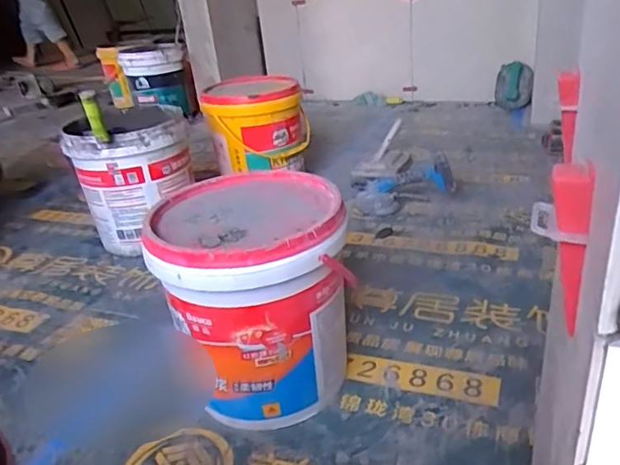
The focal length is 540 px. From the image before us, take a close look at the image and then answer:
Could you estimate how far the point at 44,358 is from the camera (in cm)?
110.1

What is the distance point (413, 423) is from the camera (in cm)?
85.5

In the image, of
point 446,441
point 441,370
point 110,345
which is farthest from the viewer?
point 110,345

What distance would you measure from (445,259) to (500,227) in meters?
0.223

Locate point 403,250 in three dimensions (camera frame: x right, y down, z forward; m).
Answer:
(0.239, 0.045, 1.355)

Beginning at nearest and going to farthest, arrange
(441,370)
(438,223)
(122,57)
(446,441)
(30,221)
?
(446,441) → (441,370) → (438,223) → (30,221) → (122,57)

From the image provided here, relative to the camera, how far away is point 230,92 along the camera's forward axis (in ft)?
5.288

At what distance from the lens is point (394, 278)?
125.3 centimetres

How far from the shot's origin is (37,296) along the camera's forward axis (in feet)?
4.252

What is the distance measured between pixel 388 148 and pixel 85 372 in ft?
3.958

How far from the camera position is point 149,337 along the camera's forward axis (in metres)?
1.130

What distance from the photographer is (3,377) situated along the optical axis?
106.1 cm

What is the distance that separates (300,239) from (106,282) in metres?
0.757

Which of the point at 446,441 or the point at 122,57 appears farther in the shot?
the point at 122,57

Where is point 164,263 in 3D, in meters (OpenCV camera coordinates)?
(-0.198, 0.042, 0.748)

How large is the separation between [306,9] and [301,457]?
228.8 centimetres

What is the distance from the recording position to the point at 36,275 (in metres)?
1.393

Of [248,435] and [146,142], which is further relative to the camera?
[146,142]

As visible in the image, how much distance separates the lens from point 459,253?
1314 millimetres

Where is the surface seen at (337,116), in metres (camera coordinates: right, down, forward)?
(0.134, -0.567, 2.614)

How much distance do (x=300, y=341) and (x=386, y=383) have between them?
230 millimetres

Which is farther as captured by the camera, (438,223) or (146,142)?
(438,223)

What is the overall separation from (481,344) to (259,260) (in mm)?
525
